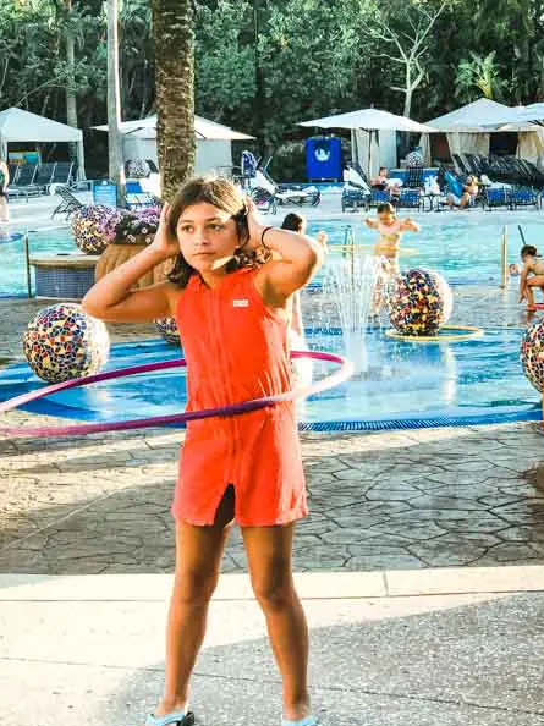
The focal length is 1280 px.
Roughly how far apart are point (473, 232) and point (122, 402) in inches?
744

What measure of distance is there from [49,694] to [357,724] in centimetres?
102

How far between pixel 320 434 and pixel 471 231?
20.5 metres

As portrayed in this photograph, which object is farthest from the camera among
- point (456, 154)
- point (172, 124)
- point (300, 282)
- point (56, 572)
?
point (456, 154)

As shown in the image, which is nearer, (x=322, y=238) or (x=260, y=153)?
(x=322, y=238)

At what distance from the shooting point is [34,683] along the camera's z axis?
429 centimetres

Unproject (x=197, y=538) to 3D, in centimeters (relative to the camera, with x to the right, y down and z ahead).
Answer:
(-22, 52, 379)

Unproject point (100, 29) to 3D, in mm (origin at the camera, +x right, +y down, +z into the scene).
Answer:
(-7148, -13918, 52823)

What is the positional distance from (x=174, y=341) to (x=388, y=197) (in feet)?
73.5

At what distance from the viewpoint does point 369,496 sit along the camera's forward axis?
23.9 feet

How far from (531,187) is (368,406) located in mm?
32596

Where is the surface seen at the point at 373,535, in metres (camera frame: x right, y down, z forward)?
(0.51, 0.87, 6.49)

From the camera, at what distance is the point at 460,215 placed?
33.0 m

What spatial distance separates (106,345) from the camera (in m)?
11.1

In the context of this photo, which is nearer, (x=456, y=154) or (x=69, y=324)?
(x=69, y=324)

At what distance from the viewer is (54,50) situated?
5234 cm

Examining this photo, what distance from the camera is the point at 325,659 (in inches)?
177

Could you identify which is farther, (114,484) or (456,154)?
(456,154)

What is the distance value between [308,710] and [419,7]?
5007cm

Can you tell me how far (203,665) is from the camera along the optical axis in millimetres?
4460

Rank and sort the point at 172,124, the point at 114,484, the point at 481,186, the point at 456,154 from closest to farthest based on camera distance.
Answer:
the point at 114,484, the point at 172,124, the point at 481,186, the point at 456,154

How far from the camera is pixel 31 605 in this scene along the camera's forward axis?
5.13 metres

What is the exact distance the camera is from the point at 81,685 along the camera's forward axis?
14.0 ft
